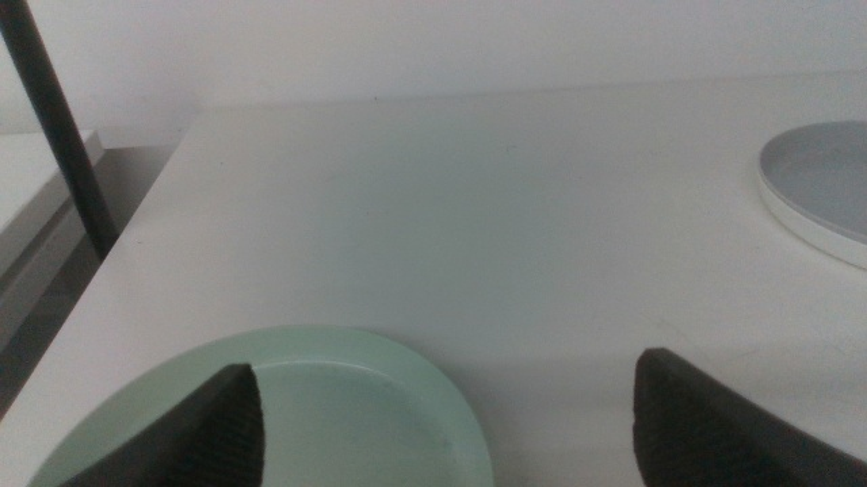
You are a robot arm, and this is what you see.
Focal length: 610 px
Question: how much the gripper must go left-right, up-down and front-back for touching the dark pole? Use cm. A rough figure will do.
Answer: 24 centimetres left, then 6 centimetres up, then 28 centimetres forward

